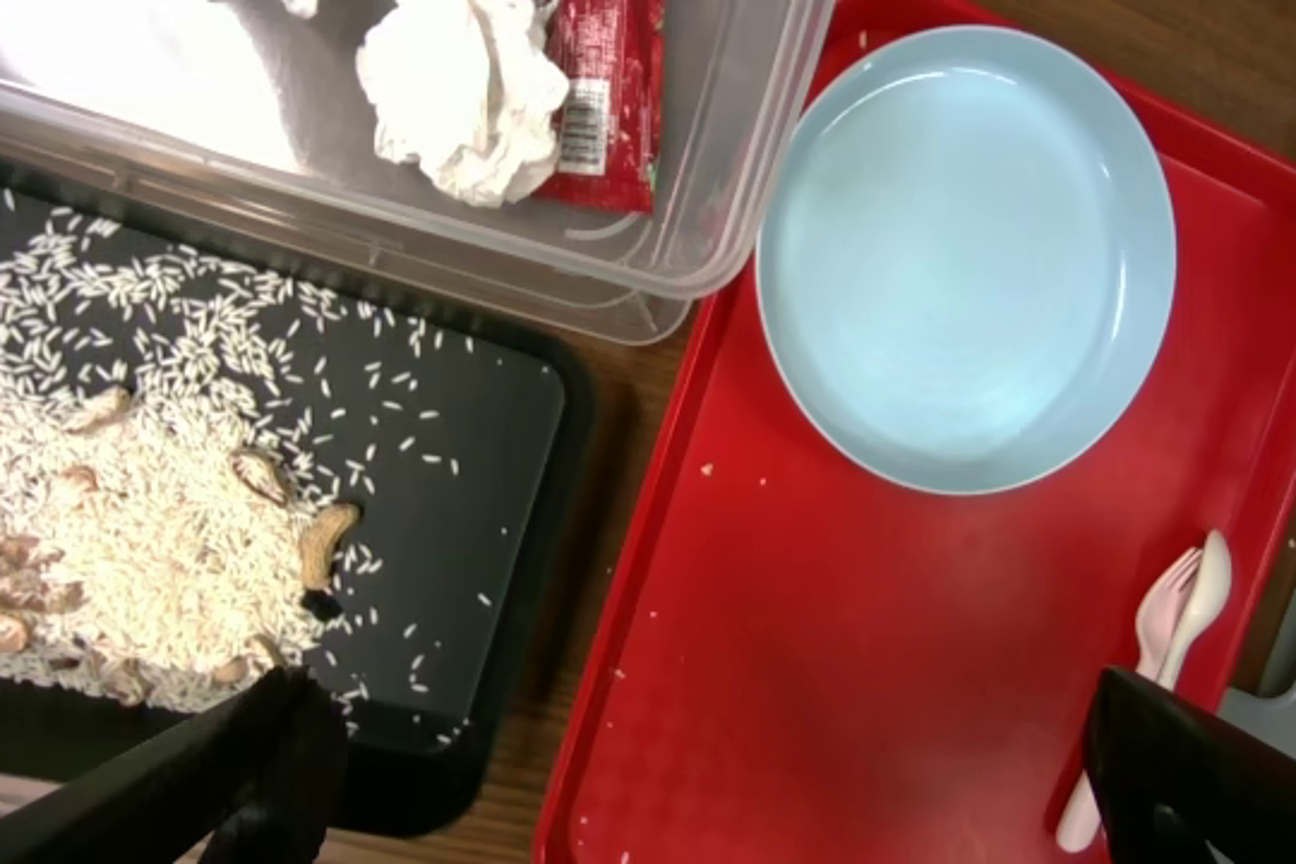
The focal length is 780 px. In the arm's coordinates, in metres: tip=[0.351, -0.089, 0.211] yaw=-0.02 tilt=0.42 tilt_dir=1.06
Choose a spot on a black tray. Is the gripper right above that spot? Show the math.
Black tray: at (464, 529)
Going straight down, the gripper lands at: (596, 470)
Offset right in the picture ~ -0.051 m
Offset up in the picture ~ -0.022 m
Picture right, in the arm's axes = (cos(yaw), sin(yaw)) = (cos(-0.02), sin(-0.02)) = (1.000, -0.020)
Picture up, in the arm's axes = (-sin(yaw), cos(yaw)) = (0.020, 1.000)
Move = offset right * picture right + offset up * picture up = -0.051 * (1.000, -0.020) + (-0.022) * (0.020, 1.000) = (-0.051, -0.021) m
New position = tip + move = (0.351, -0.089) + (-0.051, -0.021) = (0.300, -0.110) m
Length of the move = sqrt((-0.051)**2 + (-0.021)**2) = 0.055 m
Lined up (within 0.02 m)? 0.055 >= 0.02, so no
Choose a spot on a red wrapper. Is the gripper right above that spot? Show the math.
Red wrapper: at (603, 39)
Going straight down, the gripper lands at: (596, 470)
Offset right in the picture ~ 0.002 m
Offset up in the picture ~ 0.157 m
Picture right, in the arm's axes = (cos(yaw), sin(yaw)) = (cos(-0.02), sin(-0.02)) = (1.000, -0.020)
Picture up, in the arm's axes = (-sin(yaw), cos(yaw)) = (0.020, 1.000)
Move = offset right * picture right + offset up * picture up = 0.002 * (1.000, -0.020) + 0.157 * (0.020, 1.000) = (0.005, 0.157) m
New position = tip + move = (0.351, -0.089) + (0.005, 0.157) = (0.356, 0.068) m
Length of the move = sqrt(0.005**2 + 0.157**2) = 0.157 m
Lined up (within 0.02 m)? 0.157 >= 0.02, so no
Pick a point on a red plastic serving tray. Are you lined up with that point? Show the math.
Red plastic serving tray: at (860, 637)
Going straight down, the gripper lands at: (596, 470)
Offset right in the picture ~ 0.116 m
Offset up in the picture ~ -0.077 m
Picture right, in the arm's axes = (cos(yaw), sin(yaw)) = (cos(-0.02), sin(-0.02)) = (1.000, -0.020)
Picture up, in the arm's axes = (-sin(yaw), cos(yaw)) = (0.020, 1.000)
Move = offset right * picture right + offset up * picture up = 0.116 * (1.000, -0.020) + (-0.077) * (0.020, 1.000) = (0.114, -0.079) m
New position = tip + move = (0.351, -0.089) + (0.114, -0.079) = (0.465, -0.168) m
Length of the move = sqrt(0.114**2 + (-0.079)**2) = 0.139 m
Lined up (within 0.02 m)? 0.139 >= 0.02, so no
